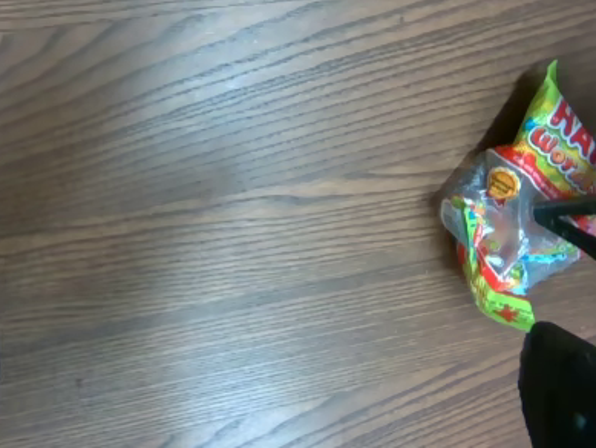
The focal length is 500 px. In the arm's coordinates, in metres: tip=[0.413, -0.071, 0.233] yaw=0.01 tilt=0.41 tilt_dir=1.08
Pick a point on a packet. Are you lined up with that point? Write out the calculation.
Packet: pixel (550, 166)
Going straight down, the gripper lands at: (177, 187)
Error right in the picture: about 0.245 m
Error up in the picture: about 0.016 m
Picture right, in the arm's axes = (cos(yaw), sin(yaw)) = (cos(0.01), sin(0.01)) = (1.000, 0.010)
Picture up, in the arm's axes = (-sin(yaw), cos(yaw)) = (-0.010, 1.000)
Move = error right * picture right + error up * picture up = 0.245 * (1.000, 0.010) + 0.016 * (-0.010, 1.000) = (0.245, 0.018) m
Target = tip + move = (0.413, -0.071) + (0.245, 0.018) = (0.658, -0.053) m
Distance to move = sqrt(0.245^2 + 0.018^2) = 0.246 m
Lined up (within 0.02 m)? 0.246 >= 0.02, so no
